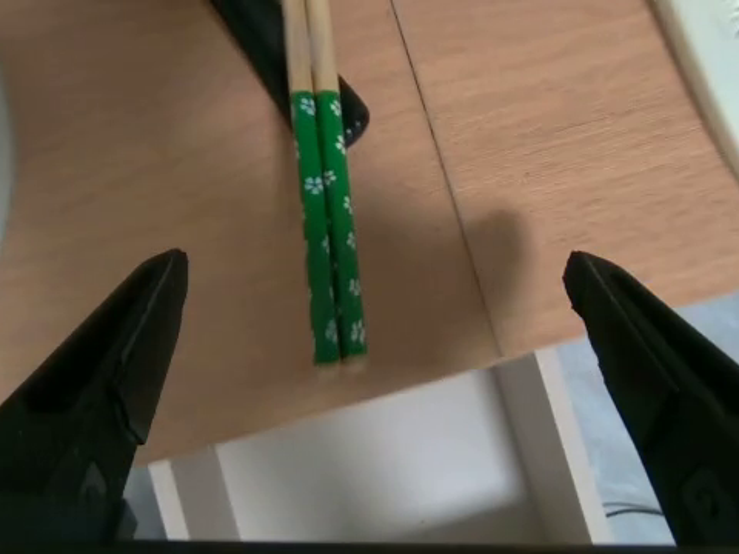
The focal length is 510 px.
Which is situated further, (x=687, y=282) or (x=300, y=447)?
(x=300, y=447)

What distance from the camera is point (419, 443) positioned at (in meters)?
0.562

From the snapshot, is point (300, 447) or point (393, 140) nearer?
point (393, 140)

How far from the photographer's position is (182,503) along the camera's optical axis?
43.0 centimetres

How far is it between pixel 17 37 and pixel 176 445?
0.143m

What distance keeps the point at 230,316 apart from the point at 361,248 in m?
0.047

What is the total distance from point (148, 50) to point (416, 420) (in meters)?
0.485

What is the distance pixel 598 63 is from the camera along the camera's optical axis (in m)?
0.169

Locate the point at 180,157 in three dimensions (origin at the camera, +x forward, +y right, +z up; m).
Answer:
(0.159, -0.061, 0.039)

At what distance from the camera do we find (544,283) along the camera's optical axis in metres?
0.165

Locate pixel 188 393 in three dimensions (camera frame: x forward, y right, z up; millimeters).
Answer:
(155, -57, -37)

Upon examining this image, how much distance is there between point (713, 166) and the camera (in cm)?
17.2

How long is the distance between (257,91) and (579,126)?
10.6cm

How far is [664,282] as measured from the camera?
168 mm

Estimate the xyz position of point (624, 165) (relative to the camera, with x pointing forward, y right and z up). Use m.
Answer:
(0.168, 0.083, 0.036)

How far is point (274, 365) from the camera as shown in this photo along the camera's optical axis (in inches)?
6.21

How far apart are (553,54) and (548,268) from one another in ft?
0.232

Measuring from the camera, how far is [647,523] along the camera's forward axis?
3.028 feet

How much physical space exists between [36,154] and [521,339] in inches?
6.59

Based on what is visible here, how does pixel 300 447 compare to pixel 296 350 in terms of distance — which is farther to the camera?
pixel 300 447

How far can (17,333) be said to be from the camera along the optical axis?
151 millimetres
